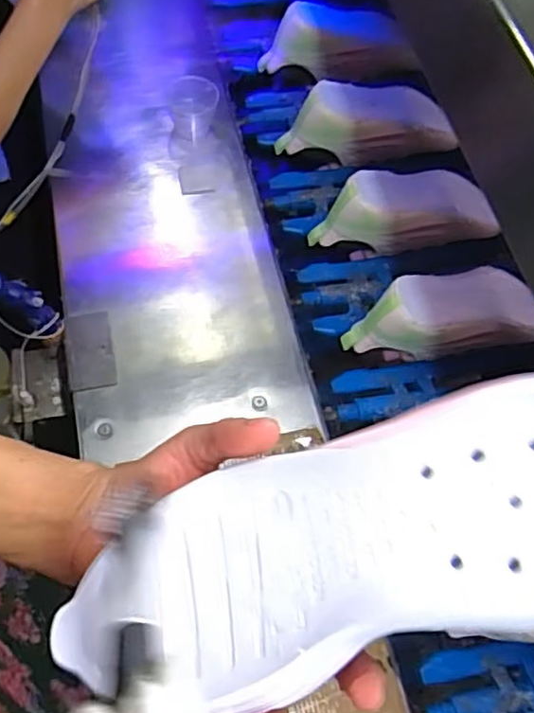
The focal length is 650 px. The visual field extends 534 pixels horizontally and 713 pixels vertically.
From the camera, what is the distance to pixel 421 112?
0.763 metres

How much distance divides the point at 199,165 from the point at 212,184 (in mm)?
32

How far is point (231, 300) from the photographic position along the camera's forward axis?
0.684 metres

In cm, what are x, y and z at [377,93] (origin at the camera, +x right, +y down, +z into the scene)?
(12.8, -30.7, 76.9)

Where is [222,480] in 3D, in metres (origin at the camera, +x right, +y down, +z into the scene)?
(-0.019, 0.052, 0.277)

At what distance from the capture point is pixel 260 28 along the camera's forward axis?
874 millimetres

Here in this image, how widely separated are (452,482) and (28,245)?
645 millimetres

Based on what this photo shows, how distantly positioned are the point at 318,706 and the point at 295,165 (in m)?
0.584

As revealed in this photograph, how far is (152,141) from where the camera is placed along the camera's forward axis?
2.524 ft

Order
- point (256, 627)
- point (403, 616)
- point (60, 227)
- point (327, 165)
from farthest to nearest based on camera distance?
point (327, 165) → point (60, 227) → point (256, 627) → point (403, 616)

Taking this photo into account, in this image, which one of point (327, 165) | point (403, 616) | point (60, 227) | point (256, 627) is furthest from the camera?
point (327, 165)

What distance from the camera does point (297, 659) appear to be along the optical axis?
9.06 inches

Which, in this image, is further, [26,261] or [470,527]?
[26,261]

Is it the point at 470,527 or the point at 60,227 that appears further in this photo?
the point at 60,227

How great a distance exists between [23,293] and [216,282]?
200 mm

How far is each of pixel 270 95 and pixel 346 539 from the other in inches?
28.22

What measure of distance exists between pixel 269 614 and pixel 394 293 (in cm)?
43.2

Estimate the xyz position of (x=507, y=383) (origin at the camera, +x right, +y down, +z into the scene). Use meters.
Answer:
(0.078, 0.009, 0.218)

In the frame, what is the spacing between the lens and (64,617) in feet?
0.883

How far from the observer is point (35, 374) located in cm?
69.2

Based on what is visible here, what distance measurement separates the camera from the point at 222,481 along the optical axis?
0.277m

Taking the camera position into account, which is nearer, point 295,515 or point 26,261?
point 295,515

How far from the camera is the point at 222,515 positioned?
27.7cm
